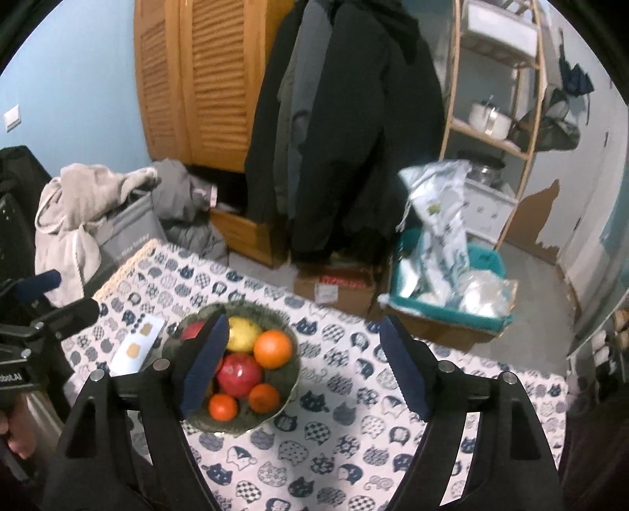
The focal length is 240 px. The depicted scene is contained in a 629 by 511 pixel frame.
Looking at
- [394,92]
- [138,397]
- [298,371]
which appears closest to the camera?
[138,397]

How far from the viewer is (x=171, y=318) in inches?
17.57

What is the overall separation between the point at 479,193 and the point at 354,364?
0.596 metres

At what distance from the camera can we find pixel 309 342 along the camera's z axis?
406mm

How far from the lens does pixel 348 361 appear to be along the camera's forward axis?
1.190ft

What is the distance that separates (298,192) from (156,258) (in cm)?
40.5

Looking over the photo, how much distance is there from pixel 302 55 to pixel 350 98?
0.551 ft

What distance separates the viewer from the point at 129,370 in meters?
0.333

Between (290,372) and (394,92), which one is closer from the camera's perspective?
(290,372)

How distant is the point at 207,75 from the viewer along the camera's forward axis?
589 mm

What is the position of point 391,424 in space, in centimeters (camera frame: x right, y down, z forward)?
(13.8, 26.9, 29.6)

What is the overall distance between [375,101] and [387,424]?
624 millimetres

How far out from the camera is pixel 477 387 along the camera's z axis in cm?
6.0

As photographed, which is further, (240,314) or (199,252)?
(199,252)

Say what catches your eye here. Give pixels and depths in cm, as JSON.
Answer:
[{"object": "bowl", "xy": [289, 377], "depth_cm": 34.3}]

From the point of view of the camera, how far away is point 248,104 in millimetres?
606

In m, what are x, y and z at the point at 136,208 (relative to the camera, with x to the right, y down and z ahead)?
(-0.448, -0.121, 0.529)

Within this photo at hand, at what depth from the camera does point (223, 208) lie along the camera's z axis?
3.301 ft
